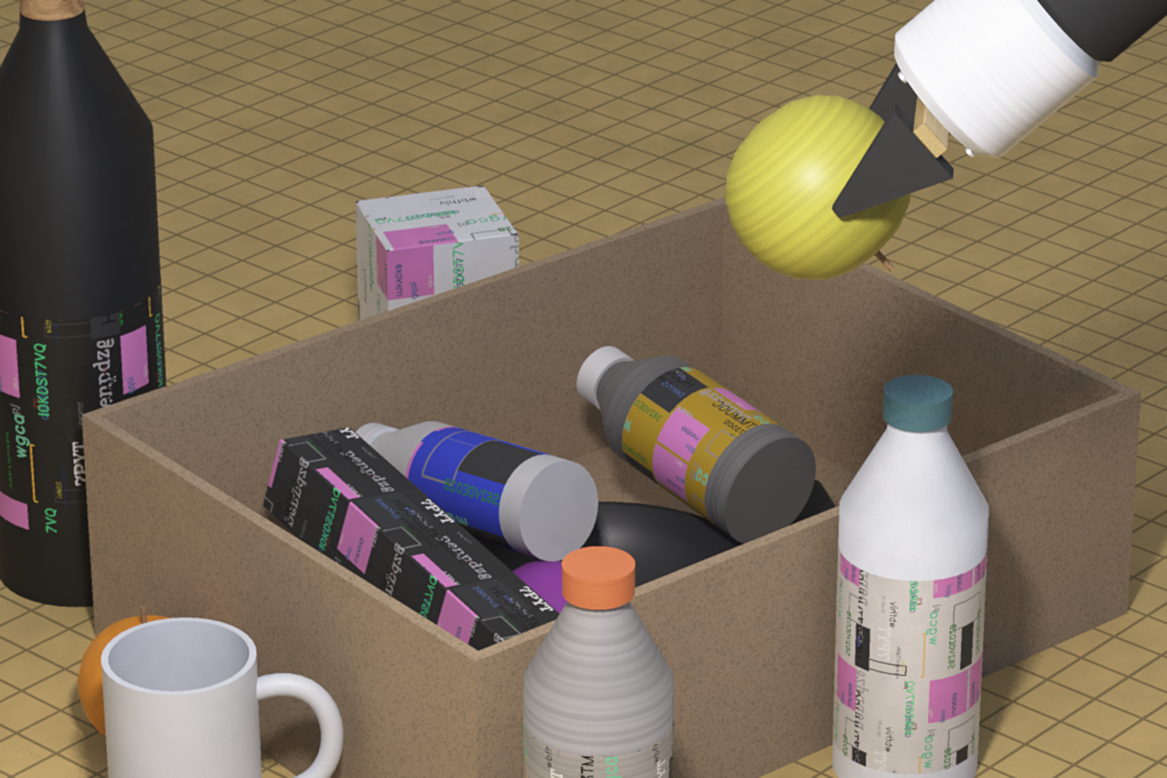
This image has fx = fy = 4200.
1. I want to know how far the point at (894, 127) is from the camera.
1.58 m
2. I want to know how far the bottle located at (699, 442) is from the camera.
2.00 m
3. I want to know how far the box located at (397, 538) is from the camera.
1.91 m
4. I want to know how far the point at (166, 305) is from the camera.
2.36 m
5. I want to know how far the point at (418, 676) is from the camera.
1.80 m
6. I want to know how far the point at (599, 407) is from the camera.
2.08 m
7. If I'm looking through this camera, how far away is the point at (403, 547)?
1.90 m
